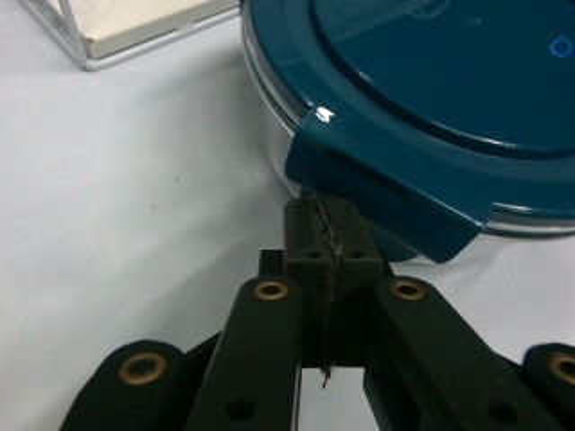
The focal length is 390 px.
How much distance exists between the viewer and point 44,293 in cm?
13.1

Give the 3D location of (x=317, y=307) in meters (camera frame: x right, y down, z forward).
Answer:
(0.006, 0.019, 0.079)

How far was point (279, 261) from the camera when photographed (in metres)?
0.092

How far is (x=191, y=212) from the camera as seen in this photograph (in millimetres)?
155

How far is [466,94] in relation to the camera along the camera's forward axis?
0.110 m

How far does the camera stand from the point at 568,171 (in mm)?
118

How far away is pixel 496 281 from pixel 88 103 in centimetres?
19.3

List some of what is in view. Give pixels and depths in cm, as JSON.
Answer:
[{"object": "teal container", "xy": [475, 115], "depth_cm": 10.3}]

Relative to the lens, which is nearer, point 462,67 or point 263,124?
point 462,67

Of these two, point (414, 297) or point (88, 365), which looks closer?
point (414, 297)

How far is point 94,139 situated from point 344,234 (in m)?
0.129

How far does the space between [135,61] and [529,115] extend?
0.172 meters

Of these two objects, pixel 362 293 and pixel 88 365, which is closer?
pixel 362 293

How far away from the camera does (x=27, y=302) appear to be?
0.129 m

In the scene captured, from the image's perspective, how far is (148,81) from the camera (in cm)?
18.6

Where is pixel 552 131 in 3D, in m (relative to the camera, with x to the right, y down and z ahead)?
(0.083, -0.026, 0.123)

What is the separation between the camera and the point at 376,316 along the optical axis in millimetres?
72

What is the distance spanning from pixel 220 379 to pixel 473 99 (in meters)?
0.102
